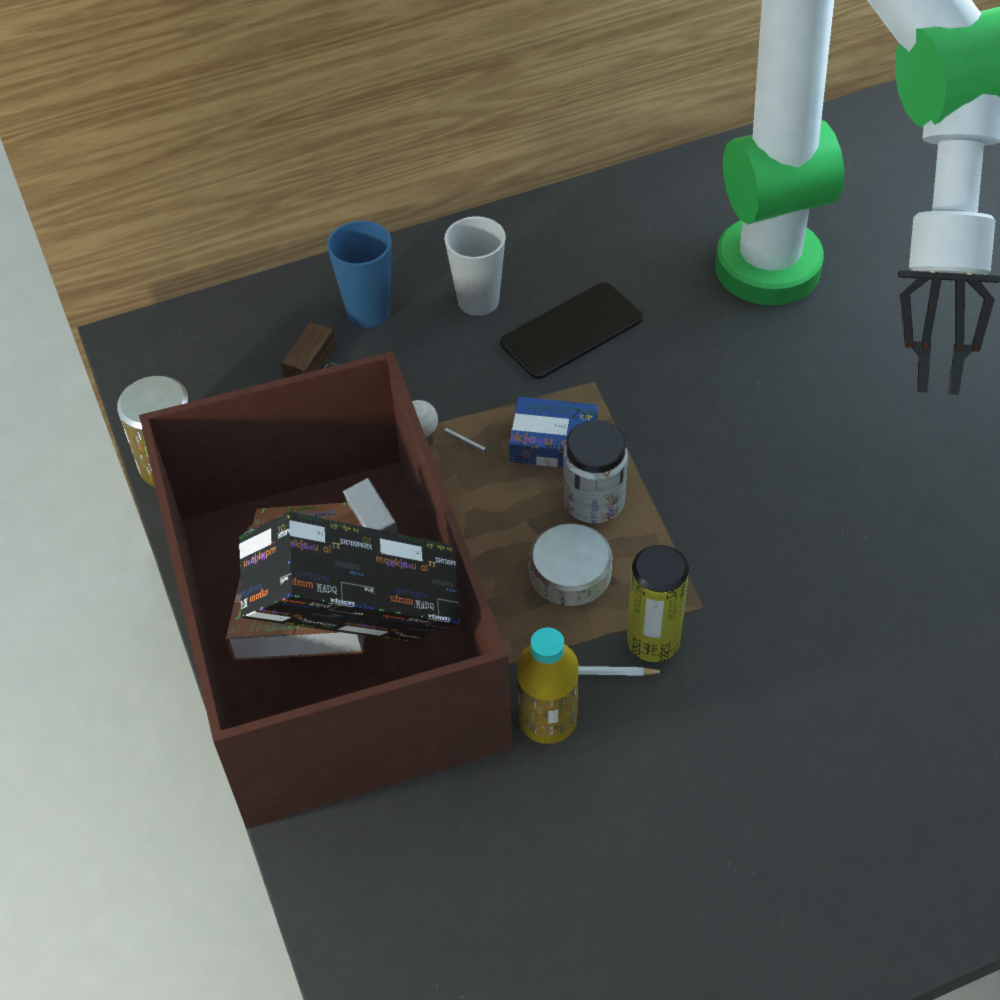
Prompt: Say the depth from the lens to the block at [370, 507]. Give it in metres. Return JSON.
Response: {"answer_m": 1.45}

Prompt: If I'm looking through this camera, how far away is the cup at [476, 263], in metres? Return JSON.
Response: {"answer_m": 1.71}

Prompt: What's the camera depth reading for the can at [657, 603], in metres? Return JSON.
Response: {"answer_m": 1.40}

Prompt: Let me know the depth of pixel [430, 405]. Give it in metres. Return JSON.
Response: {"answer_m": 1.66}

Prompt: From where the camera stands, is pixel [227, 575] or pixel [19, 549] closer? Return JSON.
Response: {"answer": "pixel [227, 575]"}

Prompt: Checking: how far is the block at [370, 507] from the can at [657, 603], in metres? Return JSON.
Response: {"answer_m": 0.29}

